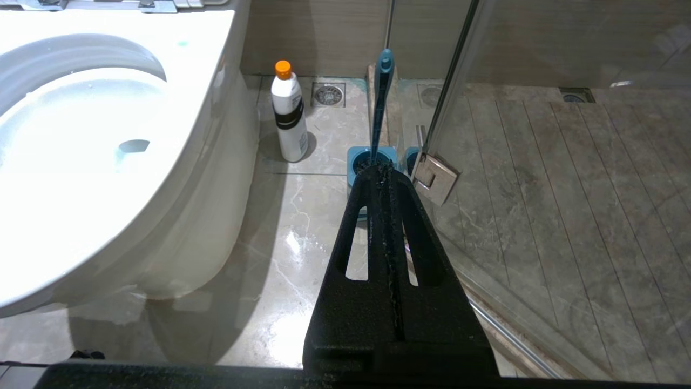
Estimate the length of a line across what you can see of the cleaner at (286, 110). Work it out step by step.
True size ≈ 6.3 cm
Edge pixels: (274, 113), (304, 108)
Apparent size = √((304 - 274)² + (113 - 108)²) = 30 px
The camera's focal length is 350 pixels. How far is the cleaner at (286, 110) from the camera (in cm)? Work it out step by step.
Depth = focal length · true size / apparent size = 350 · 6.3 / 30 = 73.5 cm
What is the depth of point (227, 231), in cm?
67.8
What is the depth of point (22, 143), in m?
0.51
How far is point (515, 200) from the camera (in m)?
0.43
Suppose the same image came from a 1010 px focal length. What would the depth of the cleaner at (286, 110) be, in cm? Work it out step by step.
Depth = focal length · true size / apparent size = 1010 · 6.3 / 30 = 212.1 cm
